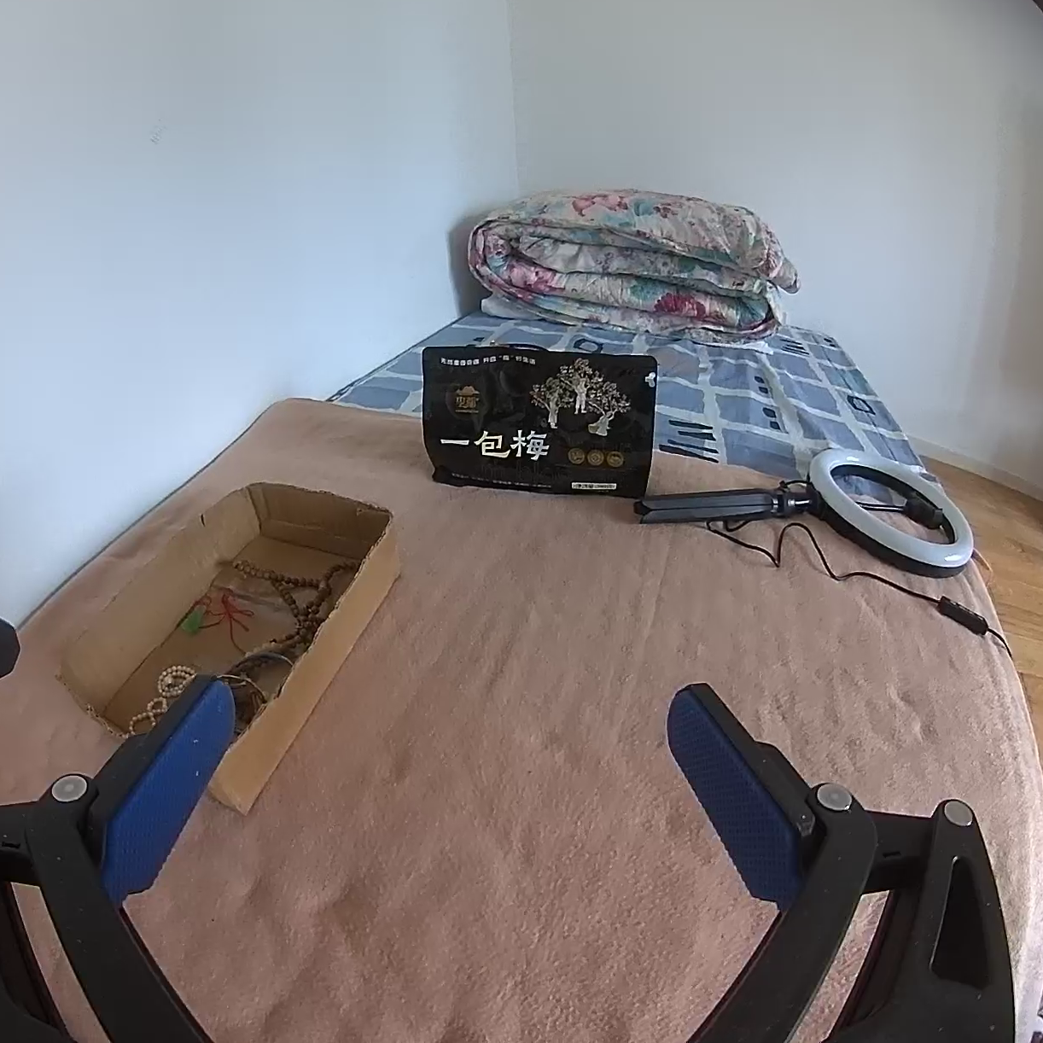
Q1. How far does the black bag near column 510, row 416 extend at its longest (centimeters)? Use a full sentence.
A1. The maximum extent of the black bag near column 510, row 416 is roughly 23.3 centimeters.

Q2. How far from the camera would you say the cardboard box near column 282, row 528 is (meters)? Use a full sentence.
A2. Seen from the camera, the cardboard box near column 282, row 528 lies at a depth of 0.490 meters.

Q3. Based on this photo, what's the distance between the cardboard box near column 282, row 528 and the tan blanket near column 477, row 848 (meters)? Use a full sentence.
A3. The cardboard box near column 282, row 528 and the tan blanket near column 477, row 848 are 0.341 meters apart.

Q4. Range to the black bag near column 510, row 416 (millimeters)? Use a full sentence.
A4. The depth of the black bag near column 510, row 416 is 521 millimeters.

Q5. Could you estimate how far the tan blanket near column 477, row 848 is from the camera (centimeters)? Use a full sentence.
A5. The distance from the camera to the tan blanket near column 477, row 848 is 26.0 centimeters.

